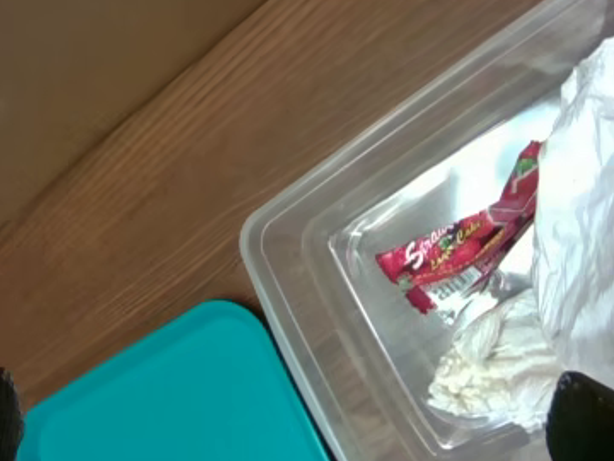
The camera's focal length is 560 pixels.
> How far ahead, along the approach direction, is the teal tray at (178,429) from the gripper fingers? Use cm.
25.8 cm
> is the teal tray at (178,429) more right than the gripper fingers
no
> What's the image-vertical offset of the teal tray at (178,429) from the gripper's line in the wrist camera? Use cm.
down: 28.7 cm
